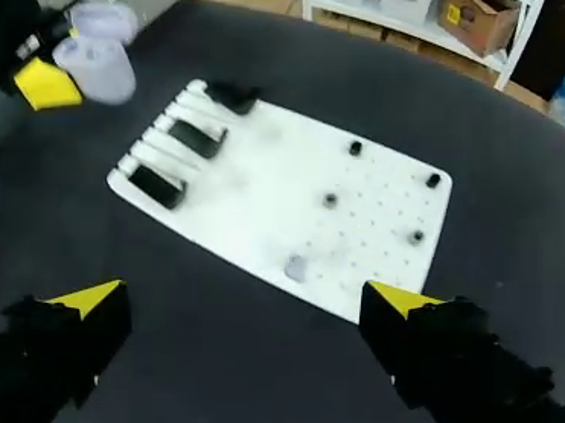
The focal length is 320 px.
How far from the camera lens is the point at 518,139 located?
0.303m

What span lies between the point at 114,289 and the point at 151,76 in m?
0.349

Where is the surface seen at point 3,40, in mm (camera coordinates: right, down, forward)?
(-204, -120, 144)

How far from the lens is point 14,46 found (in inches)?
5.98

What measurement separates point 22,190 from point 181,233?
0.222 meters

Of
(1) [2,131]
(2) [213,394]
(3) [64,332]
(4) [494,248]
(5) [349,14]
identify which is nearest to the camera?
(3) [64,332]

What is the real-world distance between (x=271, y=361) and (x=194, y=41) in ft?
1.310

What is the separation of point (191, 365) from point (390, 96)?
330 millimetres

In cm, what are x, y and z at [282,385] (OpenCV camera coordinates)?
(0.2, 13.0, 21.5)

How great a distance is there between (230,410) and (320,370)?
7.3 centimetres

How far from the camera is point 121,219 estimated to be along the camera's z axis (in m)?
0.270

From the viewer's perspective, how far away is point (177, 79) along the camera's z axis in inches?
13.84

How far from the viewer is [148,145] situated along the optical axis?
301 millimetres

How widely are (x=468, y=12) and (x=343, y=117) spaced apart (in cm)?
140.8

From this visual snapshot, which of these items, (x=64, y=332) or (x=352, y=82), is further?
(x=352, y=82)

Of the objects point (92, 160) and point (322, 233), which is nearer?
point (322, 233)

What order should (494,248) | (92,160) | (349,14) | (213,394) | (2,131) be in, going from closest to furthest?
(213,394) < (494,248) < (92,160) < (2,131) < (349,14)

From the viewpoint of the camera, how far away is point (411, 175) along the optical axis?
280 millimetres

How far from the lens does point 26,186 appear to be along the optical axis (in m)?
0.288

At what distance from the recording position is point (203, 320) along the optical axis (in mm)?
235

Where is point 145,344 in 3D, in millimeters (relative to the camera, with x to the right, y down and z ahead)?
(-106, 110, 226)

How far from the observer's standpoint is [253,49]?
1.224 feet

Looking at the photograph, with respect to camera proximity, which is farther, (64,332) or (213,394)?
(213,394)
